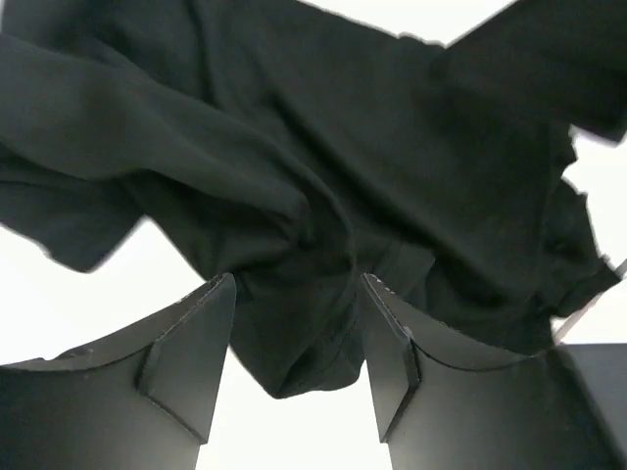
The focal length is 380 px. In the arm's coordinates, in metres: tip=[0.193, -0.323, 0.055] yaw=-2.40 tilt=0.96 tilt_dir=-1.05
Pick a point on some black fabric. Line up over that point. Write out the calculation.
Black fabric: at (288, 137)
Where the gripper would land: (276, 279)
Offset right in the image ≈ 0.007 m
Offset up in the image ≈ 0.070 m
Image right, in the arm's axes = (cos(yaw), sin(yaw)) = (cos(-2.40), sin(-2.40)) = (-0.737, -0.675)
Image up, in the arm's axes = (-sin(yaw), cos(yaw)) = (0.675, -0.737)
Move = offset right · image right + offset up · image up = 0.007 · (-0.737, -0.675) + 0.070 · (0.675, -0.737) = (0.042, -0.056) m
Goal = tip + move = (0.193, -0.323) + (0.042, -0.056) = (0.235, -0.379) m
Length of the move = √(0.042² + (-0.056)²) = 0.070 m
Lined up already (within 0.02 m)? 0.070 ≥ 0.02, so no
